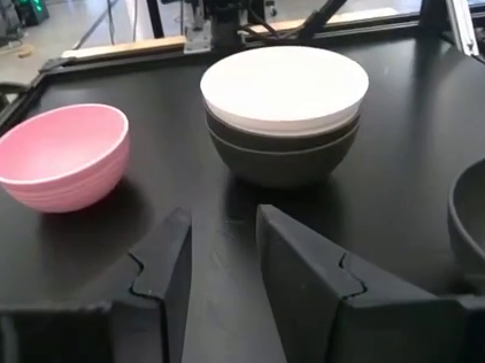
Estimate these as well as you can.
**Question:** To hide the pink bowl located at (56,160), which half of the photo should you cover, the right or left?
**Answer:** left

**Question:** In a per-half count of items, which half's total, right or left, does the pink bowl located at (56,160) add to?
**Answer:** left

